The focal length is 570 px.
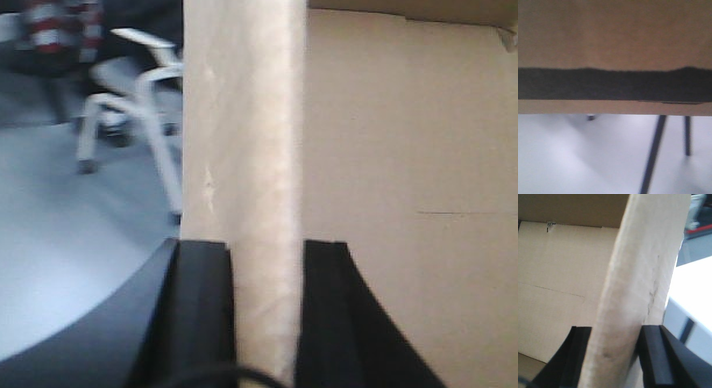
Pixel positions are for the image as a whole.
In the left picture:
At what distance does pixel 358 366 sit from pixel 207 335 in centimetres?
2.2

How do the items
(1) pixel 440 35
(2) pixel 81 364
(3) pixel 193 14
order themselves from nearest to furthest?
(2) pixel 81 364 < (3) pixel 193 14 < (1) pixel 440 35

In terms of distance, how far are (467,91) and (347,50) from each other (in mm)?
80

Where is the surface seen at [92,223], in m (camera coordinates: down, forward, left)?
(0.094, 1.838, 0.532)

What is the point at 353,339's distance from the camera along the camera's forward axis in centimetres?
8.5

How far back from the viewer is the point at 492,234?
0.36 m

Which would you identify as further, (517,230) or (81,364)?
(517,230)

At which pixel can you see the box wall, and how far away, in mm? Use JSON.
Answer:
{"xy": [244, 70], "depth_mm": 110}

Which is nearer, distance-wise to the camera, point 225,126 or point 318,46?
point 225,126

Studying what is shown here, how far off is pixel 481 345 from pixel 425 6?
0.20 metres

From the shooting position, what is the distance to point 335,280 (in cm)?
9.9

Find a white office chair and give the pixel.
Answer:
[134,93]

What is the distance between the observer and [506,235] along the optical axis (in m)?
0.36

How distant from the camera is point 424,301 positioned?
1.166 ft

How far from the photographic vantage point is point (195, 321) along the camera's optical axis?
9.0 centimetres

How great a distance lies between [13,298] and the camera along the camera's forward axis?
5.070 feet

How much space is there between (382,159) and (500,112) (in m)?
0.08

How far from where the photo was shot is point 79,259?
5.603ft

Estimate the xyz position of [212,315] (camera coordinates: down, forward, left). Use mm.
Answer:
(19, 92, 7)
